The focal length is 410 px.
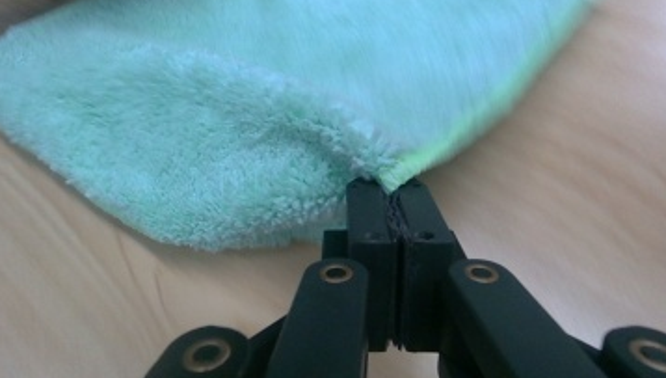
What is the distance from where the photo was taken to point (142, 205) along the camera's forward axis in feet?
0.516

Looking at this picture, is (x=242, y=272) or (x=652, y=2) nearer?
(x=242, y=272)

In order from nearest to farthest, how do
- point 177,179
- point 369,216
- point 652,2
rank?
point 369,216 < point 177,179 < point 652,2

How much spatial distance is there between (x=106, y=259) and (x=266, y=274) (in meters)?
0.065

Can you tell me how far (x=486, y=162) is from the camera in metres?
0.154

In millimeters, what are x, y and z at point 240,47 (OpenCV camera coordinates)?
(-46, -72, 206)

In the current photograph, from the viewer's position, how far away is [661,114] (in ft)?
0.503

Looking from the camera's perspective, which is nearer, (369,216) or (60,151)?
(369,216)

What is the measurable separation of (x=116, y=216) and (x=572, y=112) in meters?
0.190

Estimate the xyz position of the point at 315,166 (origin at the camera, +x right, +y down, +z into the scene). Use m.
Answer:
(-0.006, -0.007, 0.133)

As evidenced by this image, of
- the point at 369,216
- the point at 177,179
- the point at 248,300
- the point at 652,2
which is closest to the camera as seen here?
the point at 369,216

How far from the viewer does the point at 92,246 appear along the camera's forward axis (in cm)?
16.2

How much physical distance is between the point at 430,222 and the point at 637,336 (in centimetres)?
3.9

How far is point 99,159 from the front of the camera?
0.175 metres

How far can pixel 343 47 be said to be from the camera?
0.194 meters

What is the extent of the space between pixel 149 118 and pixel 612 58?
0.670ft

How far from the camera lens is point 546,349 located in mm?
52

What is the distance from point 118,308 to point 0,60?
0.519ft

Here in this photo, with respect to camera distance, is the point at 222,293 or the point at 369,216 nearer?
the point at 369,216

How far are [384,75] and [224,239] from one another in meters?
0.099

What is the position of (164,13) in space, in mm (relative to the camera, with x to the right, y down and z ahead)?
(-95, -99, 231)

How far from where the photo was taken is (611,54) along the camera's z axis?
172 mm

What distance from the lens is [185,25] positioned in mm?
223
